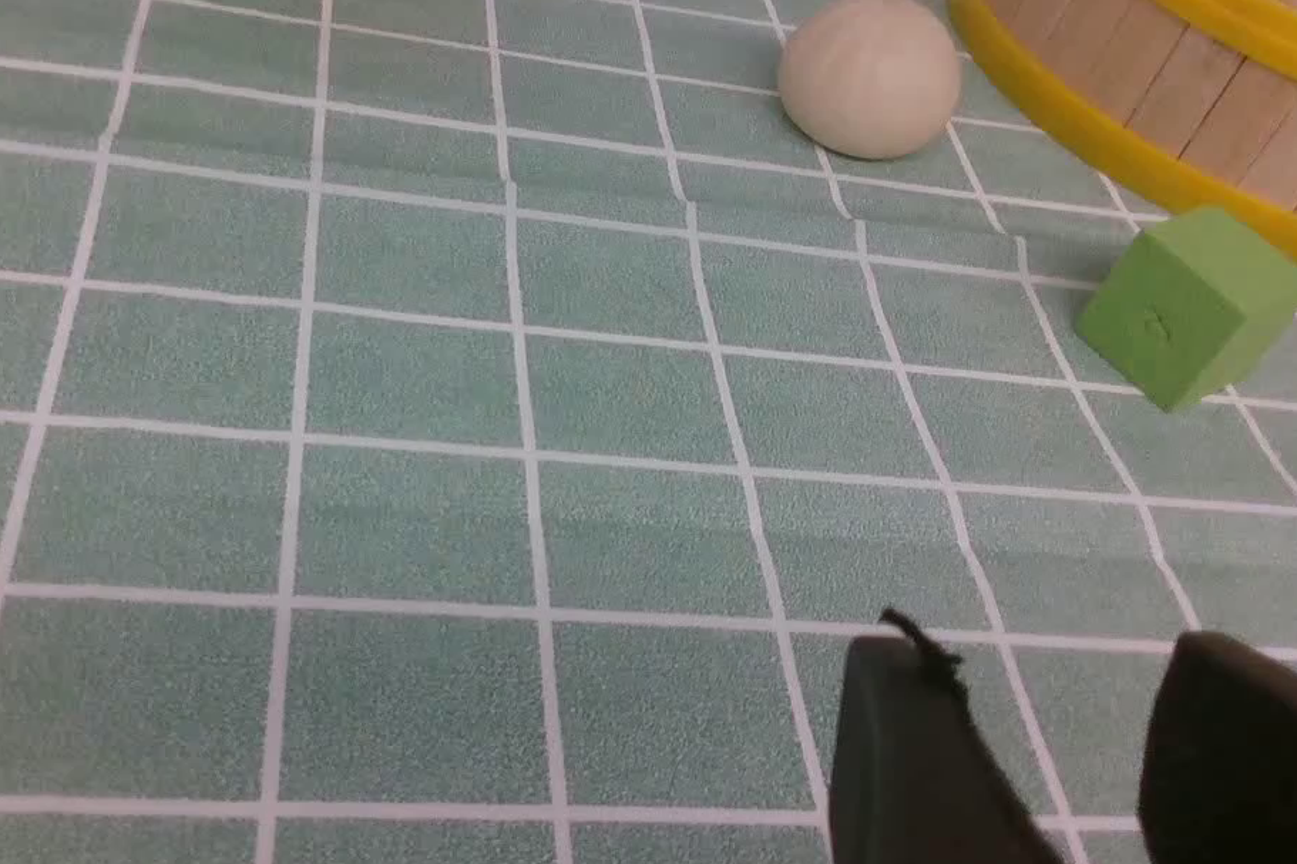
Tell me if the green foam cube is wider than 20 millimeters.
yes
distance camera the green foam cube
313 millimeters
